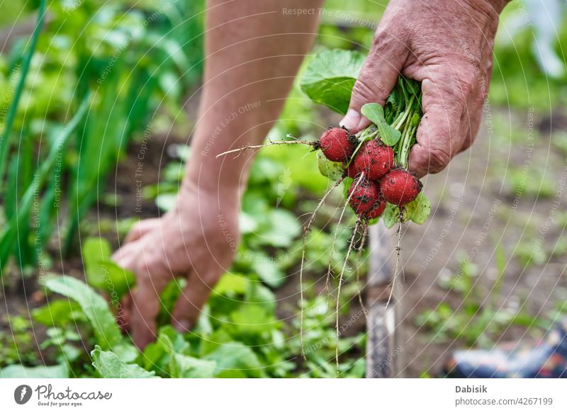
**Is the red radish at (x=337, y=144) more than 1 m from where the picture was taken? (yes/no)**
No.

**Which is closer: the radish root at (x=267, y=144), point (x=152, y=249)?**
radish root at (x=267, y=144)

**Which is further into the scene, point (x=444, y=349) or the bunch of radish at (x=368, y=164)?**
point (x=444, y=349)

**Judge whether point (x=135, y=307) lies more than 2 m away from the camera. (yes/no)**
No.

